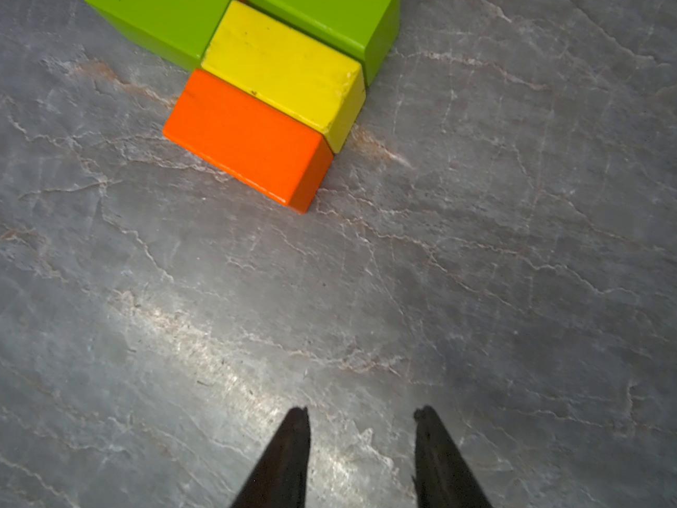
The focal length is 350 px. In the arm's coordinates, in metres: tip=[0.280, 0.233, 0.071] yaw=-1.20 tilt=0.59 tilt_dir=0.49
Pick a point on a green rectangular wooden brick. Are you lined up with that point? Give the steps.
Green rectangular wooden brick: at (165, 8)
Spot straight below the gripper: (368, 371)
Gap right in the picture ≈ -0.083 m
Gap up in the picture ≈ 0.142 m
Picture right, in the arm's axes = (cos(yaw), sin(yaw)) = (cos(-1.20), sin(-1.20)) = (0.362, -0.932)
Picture up, in the arm's axes = (-sin(yaw), cos(yaw)) = (0.932, 0.362)
Move = gap right * picture right + gap up * picture up = -0.083 * (0.362, -0.932) + 0.142 * (0.932, 0.362) = (0.102, 0.129) m
Target = tip + move = (0.280, 0.233) + (0.102, 0.129) = (0.382, 0.362) m
Length of the move = sqrt(0.102^2 + 0.129^2) = 0.164 m
Lined up (within 0.02 m)? 0.164 >= 0.02, so no
